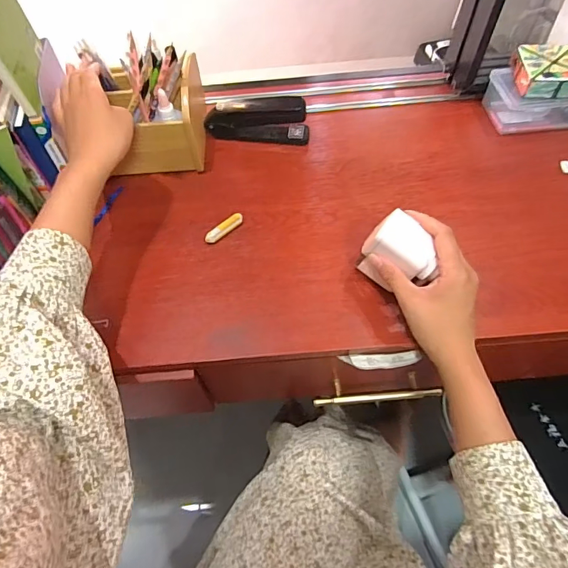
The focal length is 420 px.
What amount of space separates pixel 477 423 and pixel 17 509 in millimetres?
371

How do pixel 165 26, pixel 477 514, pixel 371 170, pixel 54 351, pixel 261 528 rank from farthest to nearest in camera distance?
pixel 165 26 → pixel 371 170 → pixel 261 528 → pixel 477 514 → pixel 54 351

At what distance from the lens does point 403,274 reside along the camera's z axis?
44.0cm

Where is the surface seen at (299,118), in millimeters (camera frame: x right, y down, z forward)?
(22, -241, 588)

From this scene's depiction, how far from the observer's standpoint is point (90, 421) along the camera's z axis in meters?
0.339

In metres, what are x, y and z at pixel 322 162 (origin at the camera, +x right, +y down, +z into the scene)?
(0.056, -0.182, 0.608)

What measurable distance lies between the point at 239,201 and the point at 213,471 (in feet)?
2.615

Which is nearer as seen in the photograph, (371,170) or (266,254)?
(266,254)

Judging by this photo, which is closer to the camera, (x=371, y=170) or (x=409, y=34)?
(x=371, y=170)

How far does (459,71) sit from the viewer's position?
637mm

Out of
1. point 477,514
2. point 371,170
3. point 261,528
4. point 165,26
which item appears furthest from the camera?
point 165,26

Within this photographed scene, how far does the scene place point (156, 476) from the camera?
1093mm

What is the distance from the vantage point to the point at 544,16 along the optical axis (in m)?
1.769

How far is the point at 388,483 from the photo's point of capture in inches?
26.12

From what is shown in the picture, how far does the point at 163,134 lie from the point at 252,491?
478mm

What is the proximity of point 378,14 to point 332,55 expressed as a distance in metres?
0.257

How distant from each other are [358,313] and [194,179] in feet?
0.985

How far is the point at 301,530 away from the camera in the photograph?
0.523m

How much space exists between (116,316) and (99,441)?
0.178 metres

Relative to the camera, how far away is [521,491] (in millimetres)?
387

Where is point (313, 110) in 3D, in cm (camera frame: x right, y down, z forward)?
(4.8, -29.2, 68.1)

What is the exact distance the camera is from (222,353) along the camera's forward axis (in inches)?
18.96
